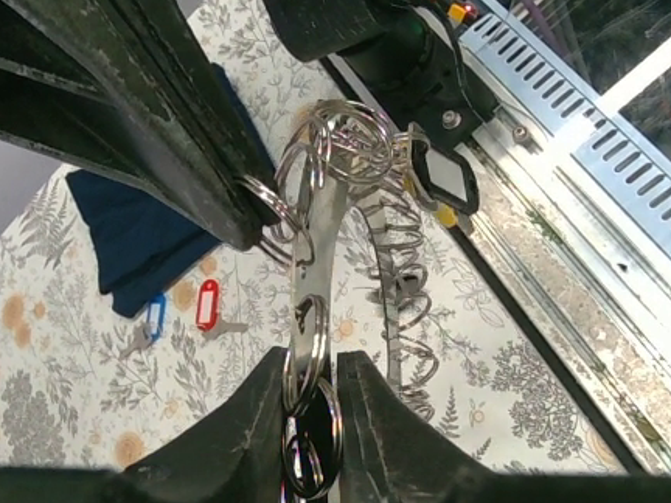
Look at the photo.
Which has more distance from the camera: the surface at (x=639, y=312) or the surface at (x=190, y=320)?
surface at (x=190, y=320)
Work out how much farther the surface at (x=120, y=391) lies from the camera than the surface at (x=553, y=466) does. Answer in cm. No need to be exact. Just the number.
22
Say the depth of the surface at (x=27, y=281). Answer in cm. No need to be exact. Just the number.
72
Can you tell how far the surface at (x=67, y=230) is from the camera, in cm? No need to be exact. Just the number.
70
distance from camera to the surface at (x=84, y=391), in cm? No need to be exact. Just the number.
62
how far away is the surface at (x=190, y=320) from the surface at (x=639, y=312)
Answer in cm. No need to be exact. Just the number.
38
